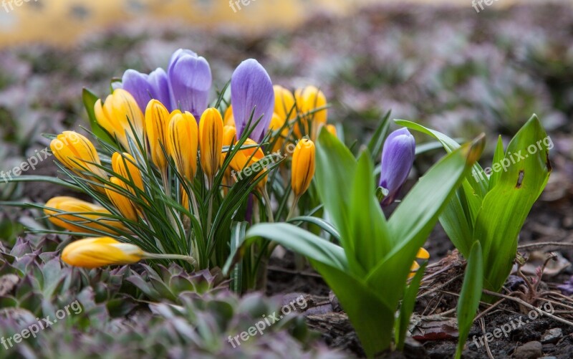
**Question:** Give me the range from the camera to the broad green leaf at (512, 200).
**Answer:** Looks like 37.5 centimetres.

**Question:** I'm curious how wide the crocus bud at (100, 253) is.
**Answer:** roughly 1.1 centimetres

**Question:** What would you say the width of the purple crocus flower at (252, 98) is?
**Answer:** About 1.9 centimetres, judging by the image.

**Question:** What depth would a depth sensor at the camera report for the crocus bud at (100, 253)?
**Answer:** Somewhere near 33.8 centimetres.

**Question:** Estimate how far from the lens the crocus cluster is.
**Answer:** The crocus cluster sits about 35.7 centimetres away.

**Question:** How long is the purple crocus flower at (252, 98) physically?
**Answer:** Estimated 3.7 centimetres.

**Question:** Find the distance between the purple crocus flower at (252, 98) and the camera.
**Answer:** Its depth is about 38.6 centimetres.

